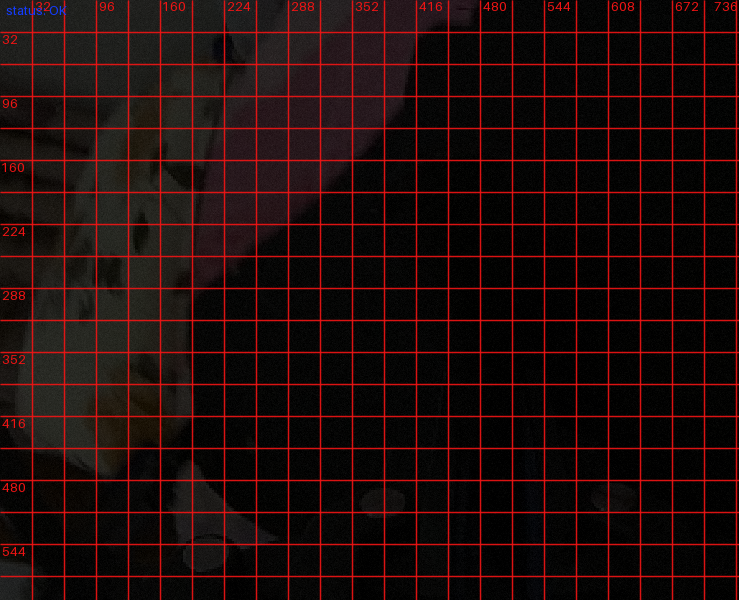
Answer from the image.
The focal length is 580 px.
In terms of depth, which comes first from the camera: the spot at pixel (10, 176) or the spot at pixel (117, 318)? the spot at pixel (117, 318)
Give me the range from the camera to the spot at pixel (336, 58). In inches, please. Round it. 17 inches
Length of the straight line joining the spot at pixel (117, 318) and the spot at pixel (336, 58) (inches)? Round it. 19 inches
